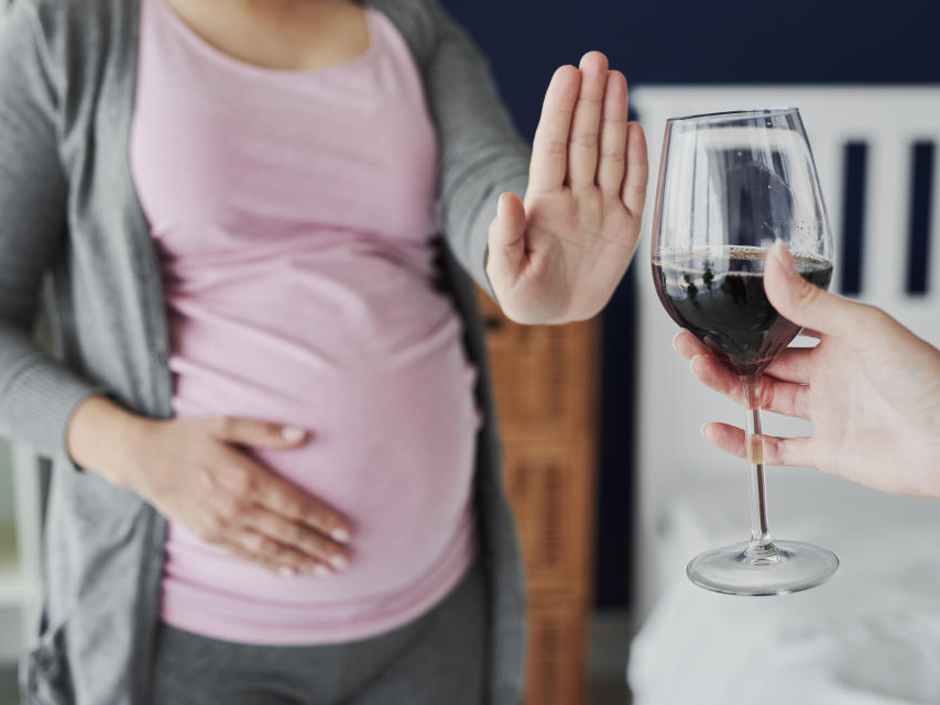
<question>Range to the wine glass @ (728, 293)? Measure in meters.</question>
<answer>0.758 m</answer>
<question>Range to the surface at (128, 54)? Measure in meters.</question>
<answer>1.015 m</answer>
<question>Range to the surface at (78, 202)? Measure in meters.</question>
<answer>1.005 m</answer>
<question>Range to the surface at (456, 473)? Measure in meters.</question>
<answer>1.066 m</answer>
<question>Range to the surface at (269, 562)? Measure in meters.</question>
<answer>1.000 m</answer>
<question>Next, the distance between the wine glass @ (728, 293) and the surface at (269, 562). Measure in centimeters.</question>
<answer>37.1 cm</answer>
